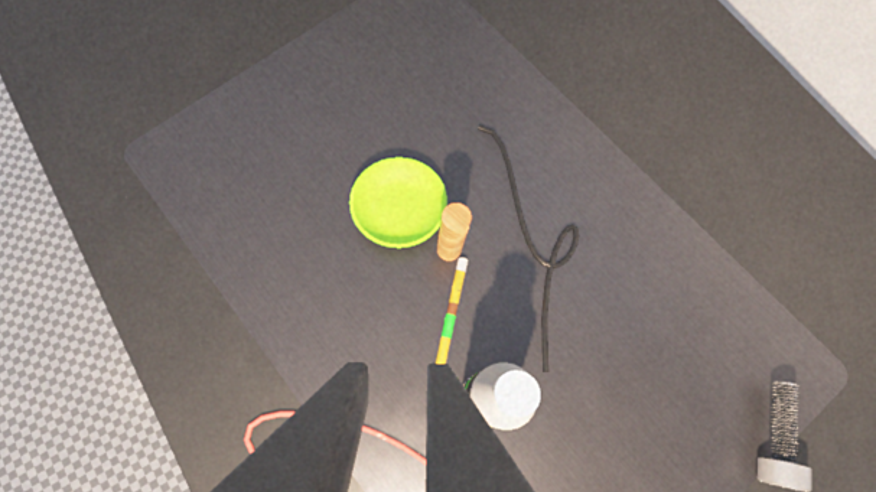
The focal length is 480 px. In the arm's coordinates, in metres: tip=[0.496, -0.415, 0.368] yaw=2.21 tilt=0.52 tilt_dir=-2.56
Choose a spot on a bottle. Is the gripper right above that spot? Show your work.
Bottle: pixel (505, 394)
Spot straight below the gripper: (406, 400)
Gap right in the picture ≈ 0.068 m
Gap up in the picture ≈ 0.003 m
Picture right, in the arm's axes = (cos(yaw), sin(yaw)) = (cos(2.21), sin(2.21)) = (-0.597, 0.803)
Picture up, in the arm's axes = (-sin(yaw), cos(yaw)) = (-0.803, -0.597)
Move = gap right × picture right + gap up × picture up = 0.068 × (-0.597, 0.803) + 0.003 × (-0.803, -0.597) = (-0.043, 0.053) m
Target = tip + move = (0.496, -0.415) + (-0.043, 0.053) = (0.453, -0.362) m
Length of the move = √((-0.043)² + 0.053²) = 0.068 m
Lined up (within 0.02 m)? 0.068 ≥ 0.02, so no
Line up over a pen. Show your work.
Pen: pixel (452, 310)
Spot straight below the gripper: (406, 400)
Gap right in the picture ≈ 0.043 m
Gap up in the picture ≈ 0.086 m
Picture right, in the arm's axes = (cos(yaw), sin(yaw)) = (cos(2.21), sin(2.21)) = (-0.597, 0.803)
Picture up, in the arm's axes = (-sin(yaw), cos(yaw)) = (-0.803, -0.597)
Move = gap right × picture right + gap up × picture up = 0.043 × (-0.597, 0.803) + 0.086 × (-0.803, -0.597) = (-0.095, -0.017) m
Target = tip + move = (0.496, -0.415) + (-0.095, -0.017) = (0.401, -0.432) m
Length of the move = √((-0.095)² + (-0.017)²) = 0.097 m
Lined up already (within 0.02 m)? 0.097 ≥ 0.02, so no
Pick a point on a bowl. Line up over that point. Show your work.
Bowl: pixel (399, 202)
Spot straight below the gripper: (406, 400)
Gap right in the picture ≈ -0.013 m
Gap up in the picture ≈ 0.203 m
Picture right, in the arm's axes = (cos(yaw), sin(yaw)) = (cos(2.21), sin(2.21)) = (-0.597, 0.803)
Picture up, in the arm's axes = (-sin(yaw), cos(yaw)) = (-0.803, -0.597)
Move = gap right × picture right + gap up × picture up = -0.013 × (-0.597, 0.803) + 0.203 × (-0.803, -0.597) = (-0.155, -0.132) m
Target = tip + move = (0.496, -0.415) + (-0.155, -0.132) = (0.341, -0.547) m
Length of the move = √((-0.155)² + (-0.132)²) = 0.204 m
Lined up already (within 0.02 m)? 0.204 ≥ 0.02, so no
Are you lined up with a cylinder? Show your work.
Cylinder: pixel (453, 231)
Spot straight below the gripper: (406, 400)
Gap right in the picture ≈ 0.039 m
Gap up in the picture ≈ 0.141 m
Picture right, in the arm's axes = (cos(yaw), sin(yaw)) = (cos(2.21), sin(2.21)) = (-0.597, 0.803)
Picture up, in the arm's axes = (-sin(yaw), cos(yaw)) = (-0.803, -0.597)
Move = gap right × picture right + gap up × picture up = 0.039 × (-0.597, 0.803) + 0.141 × (-0.803, -0.597) = (-0.137, -0.053) m
Target = tip + move = (0.496, -0.415) + (-0.137, -0.053) = (0.359, -0.468) m
Length of the move = √((-0.137)² + (-0.053)²) = 0.147 m
Lined up (within 0.02 m)? 0.147 ≥ 0.02, so no
